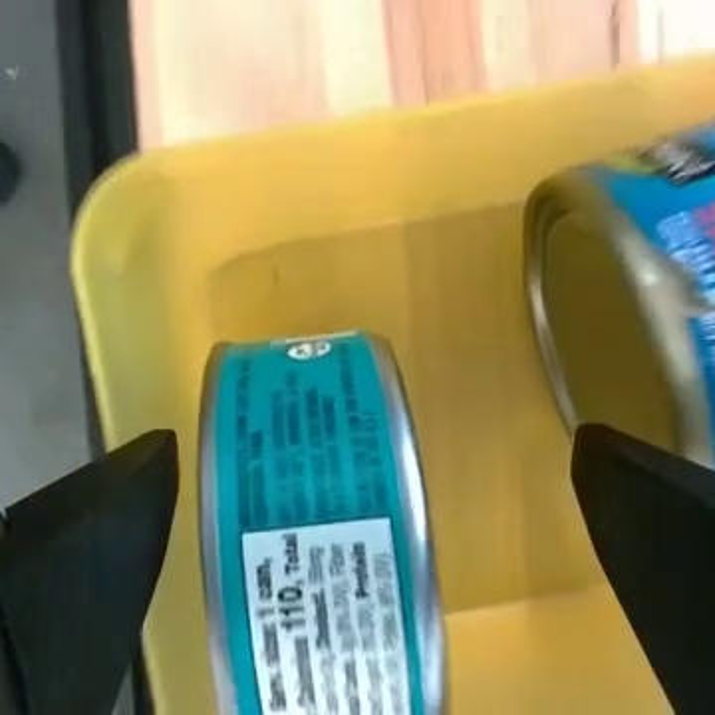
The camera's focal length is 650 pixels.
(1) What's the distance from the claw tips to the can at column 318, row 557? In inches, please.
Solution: 0.9 inches.
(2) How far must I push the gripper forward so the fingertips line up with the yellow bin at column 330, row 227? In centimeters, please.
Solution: 7.9 centimeters.
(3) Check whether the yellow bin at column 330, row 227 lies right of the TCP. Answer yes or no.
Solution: No.
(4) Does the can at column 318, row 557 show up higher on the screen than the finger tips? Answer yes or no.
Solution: No.
